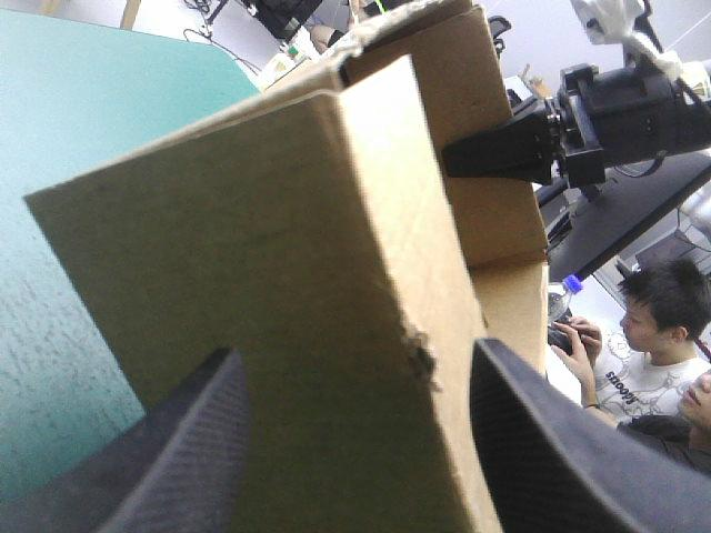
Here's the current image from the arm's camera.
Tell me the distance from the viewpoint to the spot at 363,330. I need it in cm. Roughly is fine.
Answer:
approx. 12 centimetres
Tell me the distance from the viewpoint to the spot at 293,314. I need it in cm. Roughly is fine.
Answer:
approx. 12 centimetres
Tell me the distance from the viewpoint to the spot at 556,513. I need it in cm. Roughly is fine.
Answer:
approx. 8 centimetres
